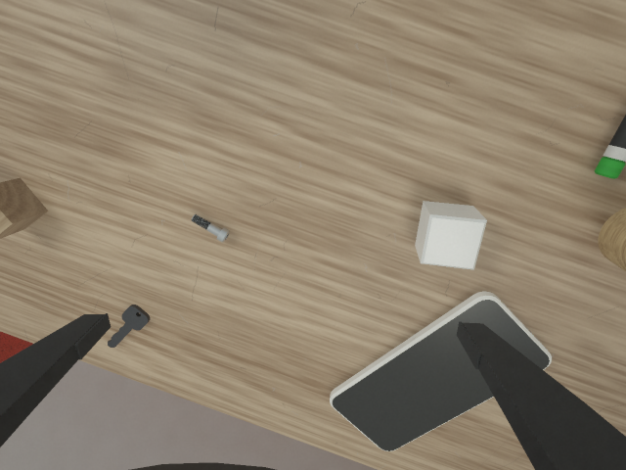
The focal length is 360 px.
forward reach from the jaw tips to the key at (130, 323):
14 centimeters
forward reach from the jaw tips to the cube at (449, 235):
9 centimeters
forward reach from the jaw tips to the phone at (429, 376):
11 centimeters
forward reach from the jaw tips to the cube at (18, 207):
13 centimeters
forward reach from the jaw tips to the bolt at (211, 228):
13 centimeters
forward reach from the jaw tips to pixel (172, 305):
14 centimeters
